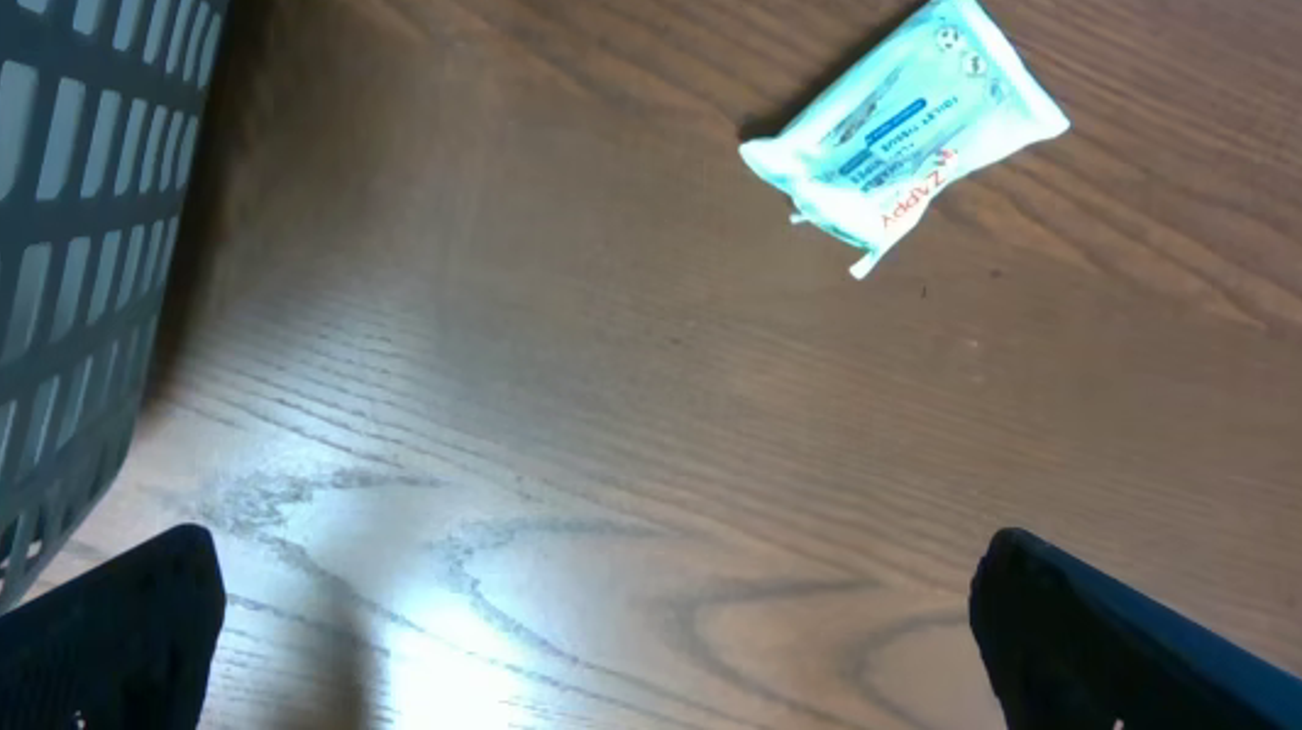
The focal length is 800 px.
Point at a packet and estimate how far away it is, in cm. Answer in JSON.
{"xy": [936, 106], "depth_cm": 34.1}
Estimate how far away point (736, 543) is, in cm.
38.3
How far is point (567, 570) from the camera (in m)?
0.370
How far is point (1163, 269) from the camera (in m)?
0.409
